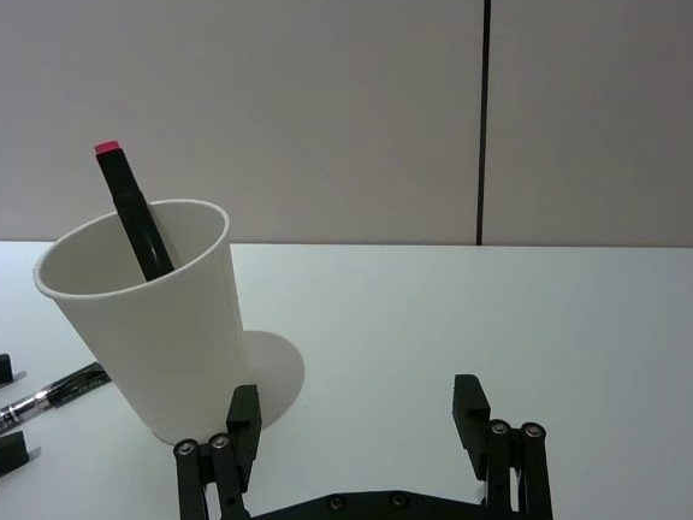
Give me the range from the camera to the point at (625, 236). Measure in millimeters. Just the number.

371

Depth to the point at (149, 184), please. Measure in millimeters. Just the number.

430

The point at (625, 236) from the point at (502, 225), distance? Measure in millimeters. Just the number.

94

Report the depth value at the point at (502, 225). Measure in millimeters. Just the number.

388

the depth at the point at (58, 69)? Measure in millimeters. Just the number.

383

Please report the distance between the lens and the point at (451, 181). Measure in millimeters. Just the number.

374

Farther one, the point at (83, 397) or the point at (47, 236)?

point at (47, 236)

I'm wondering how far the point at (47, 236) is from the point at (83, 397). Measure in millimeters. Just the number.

252

